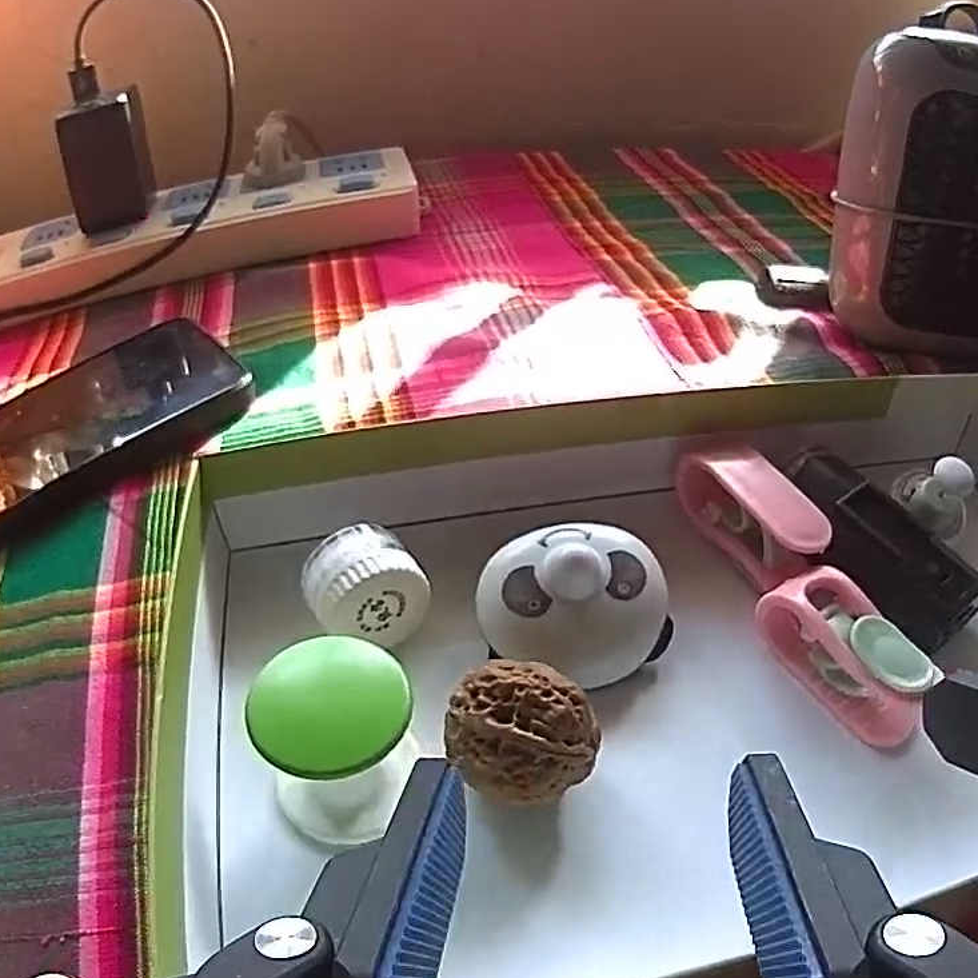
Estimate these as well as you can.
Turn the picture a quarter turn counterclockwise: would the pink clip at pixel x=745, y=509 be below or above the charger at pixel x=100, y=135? above
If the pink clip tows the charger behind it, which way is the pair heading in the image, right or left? right
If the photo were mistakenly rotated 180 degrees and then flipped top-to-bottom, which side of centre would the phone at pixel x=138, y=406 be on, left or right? right
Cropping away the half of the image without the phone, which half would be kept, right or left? left
